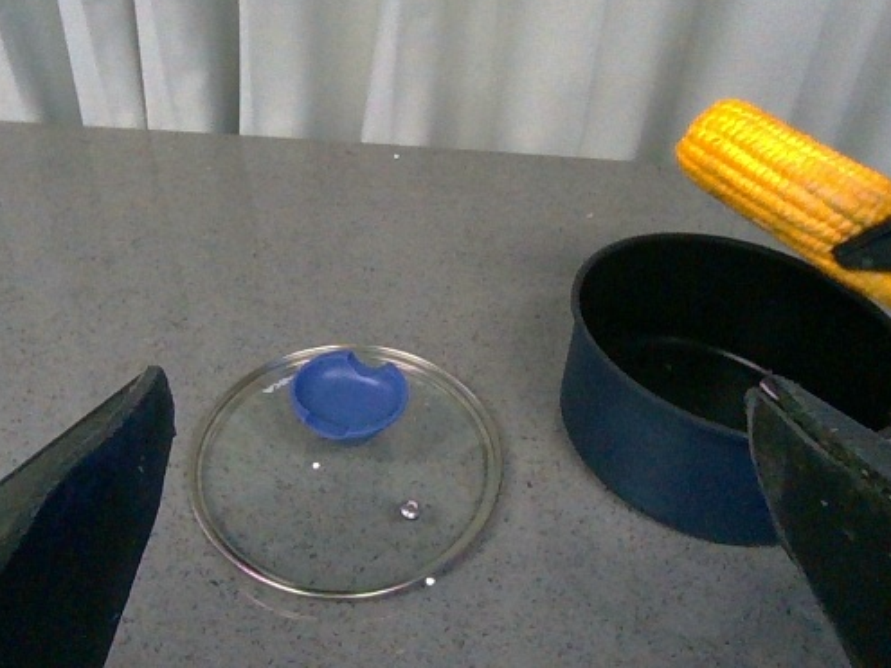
The z-distance from the camera to the lid near (348, 469) is 39.0 centimeters.
From the end effector fingertips to the pot near (731, 380) it is 41.3 centimeters.
Aligning the claw with the lid near (348, 469) in the gripper's own frame takes 3.0 centimeters left and 23.0 centimeters down.
